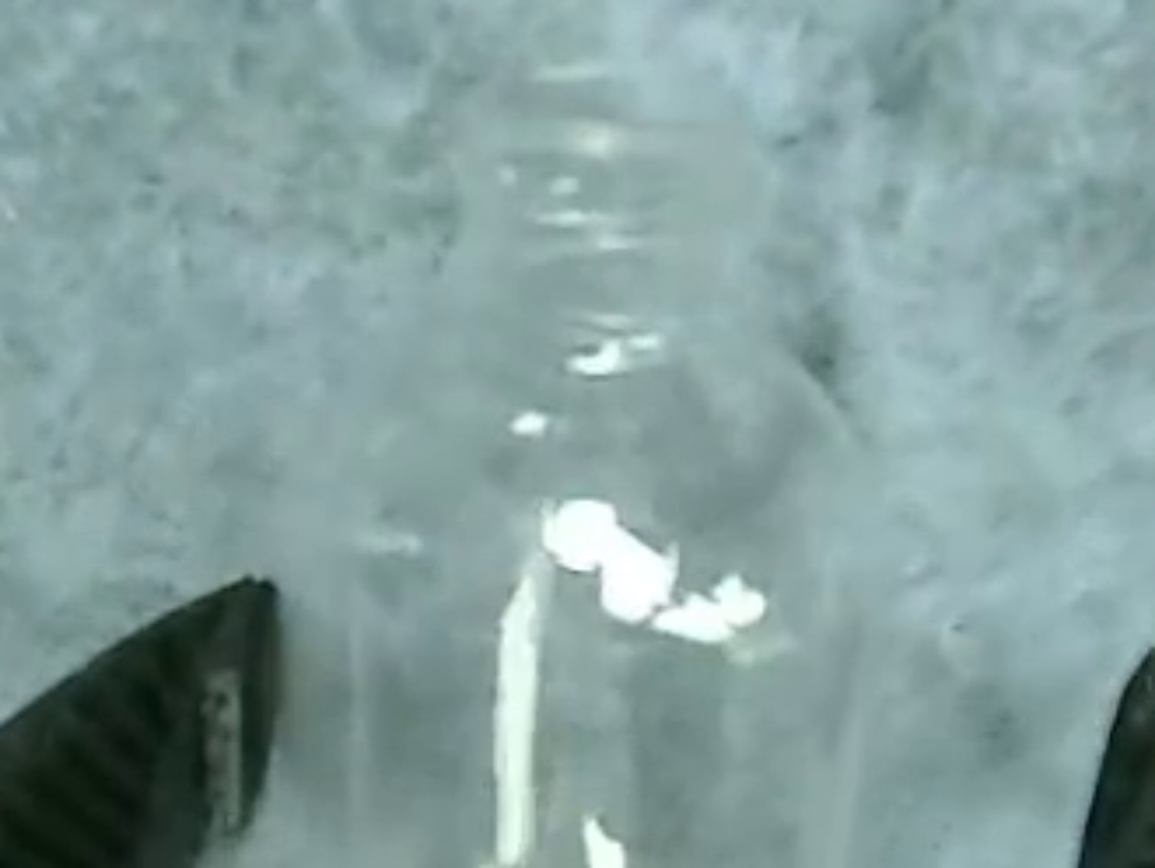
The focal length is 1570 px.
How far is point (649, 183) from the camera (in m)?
0.119
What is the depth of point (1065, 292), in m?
0.121
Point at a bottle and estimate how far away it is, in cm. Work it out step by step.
Position in the image: (572, 628)
Endpoints: (292, 623), (855, 623)
Size in pixels = 855 - 292 = 563 px
True size: about 4.8 cm
Depth = focal length * true size / size in pixels = 1570 * 4.8 / 563 = 13.4 cm
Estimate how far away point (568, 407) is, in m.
0.123
